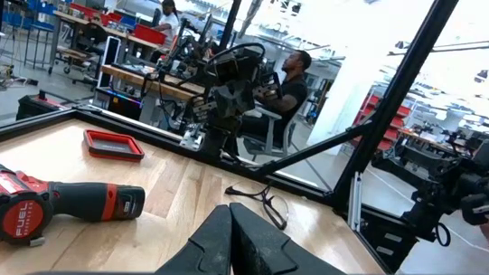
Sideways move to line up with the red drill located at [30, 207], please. For the fingers to line up with the red drill located at [30, 207], the hand should shift 0.186 m to the left.
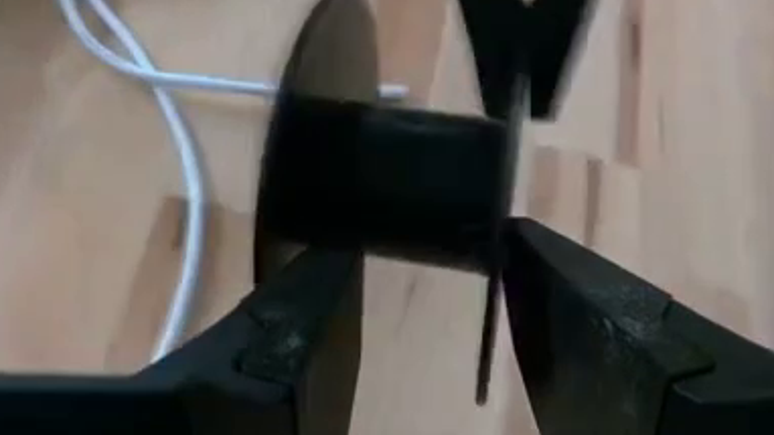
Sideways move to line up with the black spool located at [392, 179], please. For the fingers to line up with the black spool located at [392, 179], the hand should shift 0.006 m to the left.
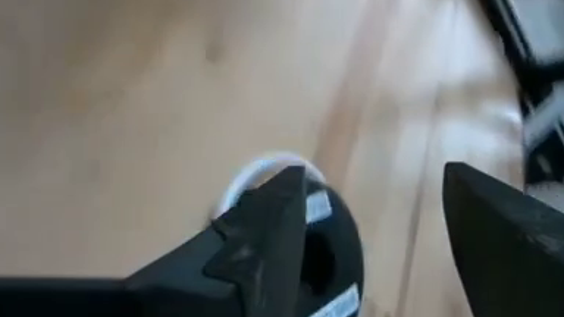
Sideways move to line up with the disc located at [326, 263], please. For the fingers to line up with the disc located at [326, 263], the hand should shift 0.010 m to the left.
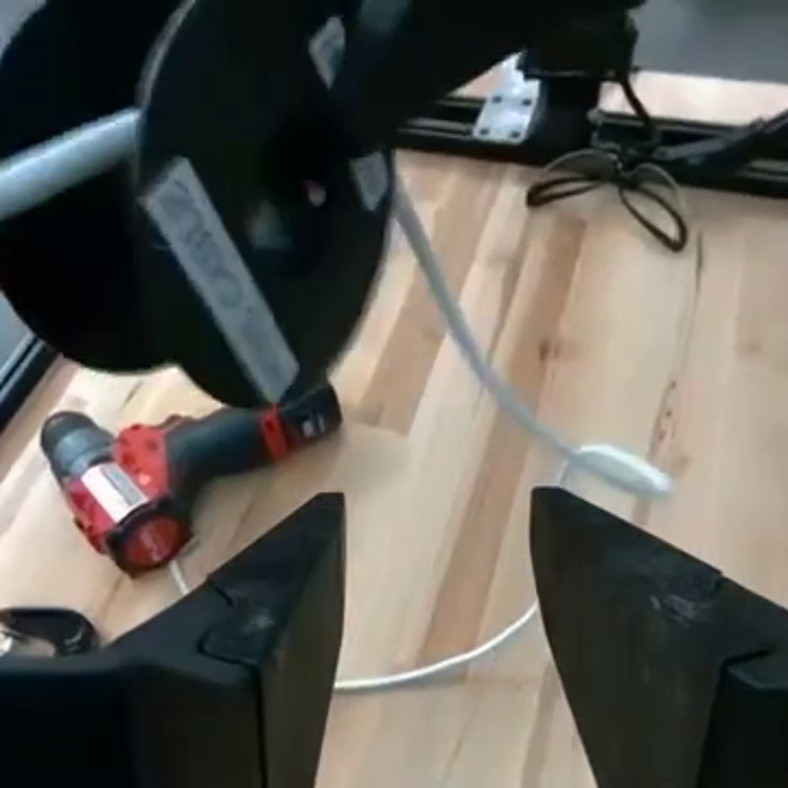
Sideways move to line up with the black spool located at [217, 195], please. For the fingers to line up with the black spool located at [217, 195], the hand should shift 0.031 m to the left.
